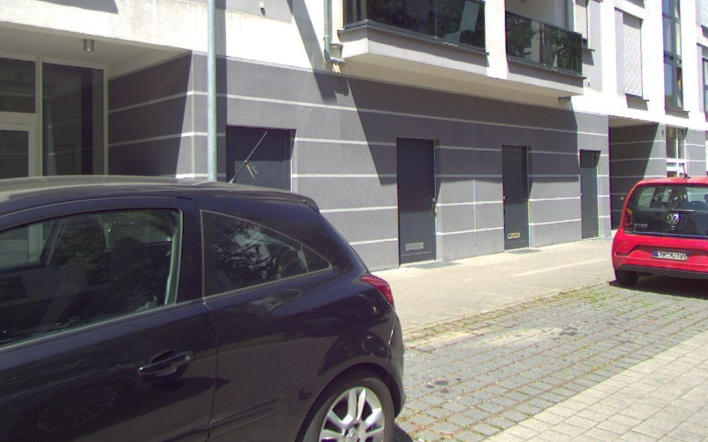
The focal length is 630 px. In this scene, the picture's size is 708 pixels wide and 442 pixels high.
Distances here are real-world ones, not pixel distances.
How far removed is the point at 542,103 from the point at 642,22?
650 centimetres

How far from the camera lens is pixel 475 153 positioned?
12.2 m

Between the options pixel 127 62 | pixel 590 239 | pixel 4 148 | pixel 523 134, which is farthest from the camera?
pixel 590 239

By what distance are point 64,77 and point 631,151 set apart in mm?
16345

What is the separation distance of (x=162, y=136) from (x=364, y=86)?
11.1 ft

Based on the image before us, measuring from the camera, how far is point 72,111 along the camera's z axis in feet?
35.4

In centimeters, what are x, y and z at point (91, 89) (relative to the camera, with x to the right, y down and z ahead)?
(-434, -207, 988)

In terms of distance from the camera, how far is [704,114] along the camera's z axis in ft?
71.3

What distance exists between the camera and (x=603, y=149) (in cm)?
1636

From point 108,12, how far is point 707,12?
71.7 ft

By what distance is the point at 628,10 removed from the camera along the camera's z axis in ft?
57.7

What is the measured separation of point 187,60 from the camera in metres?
7.79

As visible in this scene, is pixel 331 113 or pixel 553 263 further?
pixel 553 263

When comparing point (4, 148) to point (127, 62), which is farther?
point (4, 148)

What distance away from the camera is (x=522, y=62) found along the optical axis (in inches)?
486

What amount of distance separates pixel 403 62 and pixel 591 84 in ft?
24.4

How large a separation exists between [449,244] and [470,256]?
0.68m

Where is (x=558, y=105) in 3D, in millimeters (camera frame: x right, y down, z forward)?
(4605, -2547, 14566)

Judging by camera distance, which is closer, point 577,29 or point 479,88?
point 479,88

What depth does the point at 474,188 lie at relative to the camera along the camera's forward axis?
12199mm

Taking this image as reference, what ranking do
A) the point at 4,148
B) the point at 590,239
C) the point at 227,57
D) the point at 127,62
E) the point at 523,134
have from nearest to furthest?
the point at 227,57, the point at 127,62, the point at 4,148, the point at 523,134, the point at 590,239

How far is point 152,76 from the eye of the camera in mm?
8459

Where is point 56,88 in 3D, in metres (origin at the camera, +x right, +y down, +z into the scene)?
(-5.64, -2.40, 11.27)
